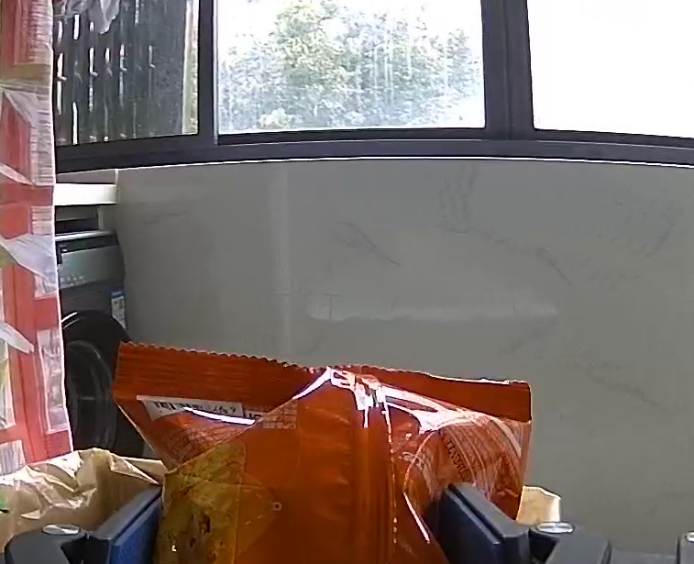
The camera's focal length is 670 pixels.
How far is point (498, 26) from me, looking through this camera, in centimetres? Write numbers in words.
One hundred fifty-three centimetres
How far is point (301, 276) from where the picture was taken, in centimetres? Write numbers in words.
One hundred fifty-two centimetres
How far is it from point (5, 384) over to point (498, 26), in centimetres? Write numbers in words.
One hundred thirty-two centimetres
